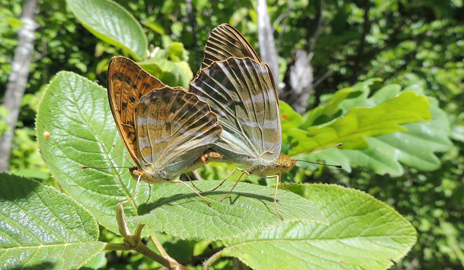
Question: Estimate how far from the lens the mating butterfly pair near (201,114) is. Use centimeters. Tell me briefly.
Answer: About 13.1 centimetres.

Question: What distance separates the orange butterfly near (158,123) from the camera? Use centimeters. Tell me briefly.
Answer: Its depth is about 13.0 centimetres.

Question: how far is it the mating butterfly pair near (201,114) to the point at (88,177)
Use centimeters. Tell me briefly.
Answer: It comes to 3.9 centimetres.

